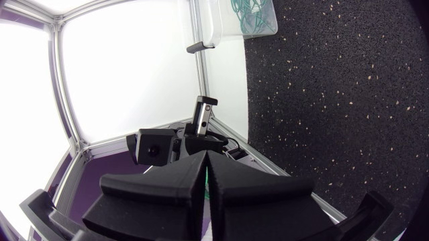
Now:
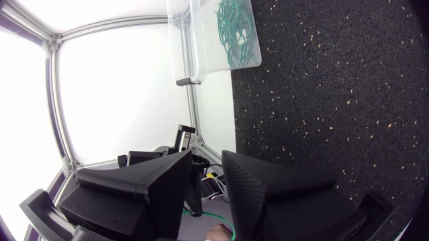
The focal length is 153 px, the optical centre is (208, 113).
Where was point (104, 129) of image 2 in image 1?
[111, 105]
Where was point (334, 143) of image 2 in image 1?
[353, 119]
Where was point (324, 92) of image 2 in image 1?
[345, 65]
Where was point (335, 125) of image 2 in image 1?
[355, 101]
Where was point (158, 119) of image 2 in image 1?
[166, 92]
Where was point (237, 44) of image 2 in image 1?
[251, 12]
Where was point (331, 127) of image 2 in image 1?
[351, 102]
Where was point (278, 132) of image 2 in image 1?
[294, 104]
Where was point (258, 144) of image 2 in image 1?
[273, 117]
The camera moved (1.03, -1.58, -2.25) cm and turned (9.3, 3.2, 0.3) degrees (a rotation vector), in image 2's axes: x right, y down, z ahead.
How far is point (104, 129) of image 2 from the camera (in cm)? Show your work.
Same point in image 1: (111, 105)
Lens distortion: too large to triangulate
Depth by eye ≈ 64.6 cm
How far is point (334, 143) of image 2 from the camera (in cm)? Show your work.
Same point in image 1: (353, 119)
Lens distortion: too large to triangulate
Depth by eye ≈ 20.4 cm
